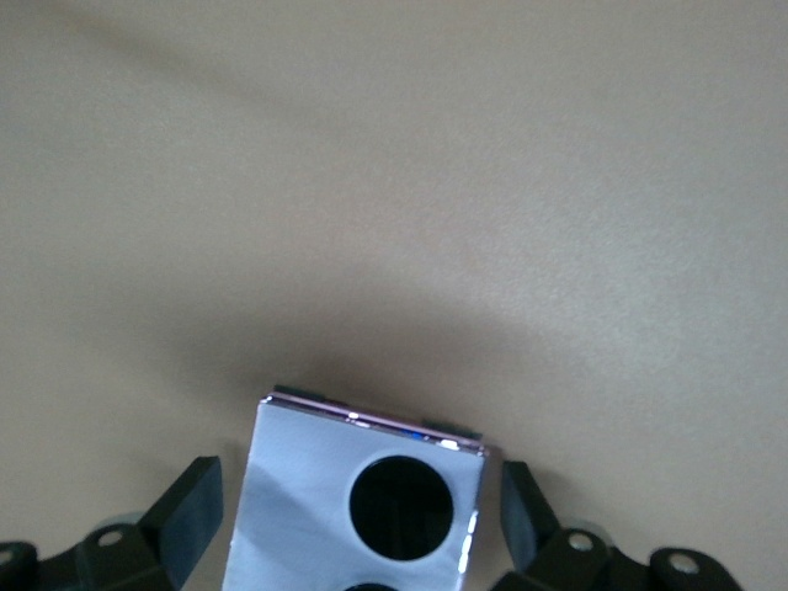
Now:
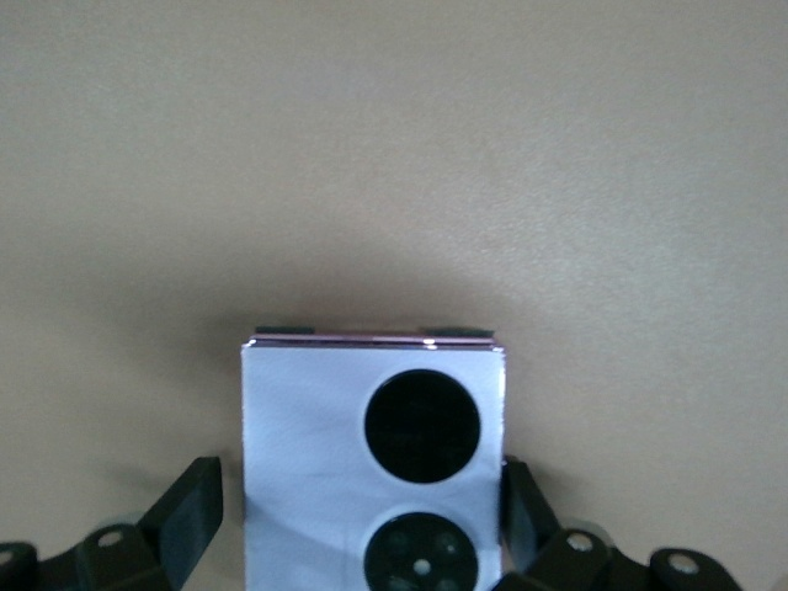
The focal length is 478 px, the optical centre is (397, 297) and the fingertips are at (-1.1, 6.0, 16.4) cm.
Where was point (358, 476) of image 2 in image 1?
[336, 539]
